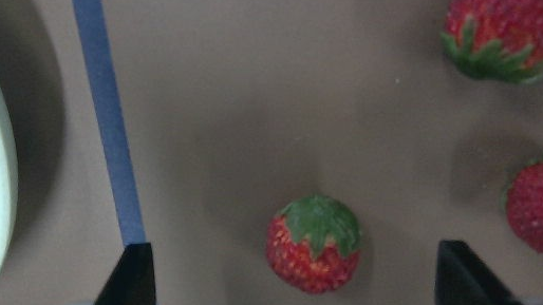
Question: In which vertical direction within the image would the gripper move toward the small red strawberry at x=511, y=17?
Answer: up

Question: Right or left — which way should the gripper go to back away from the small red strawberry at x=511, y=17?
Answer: left

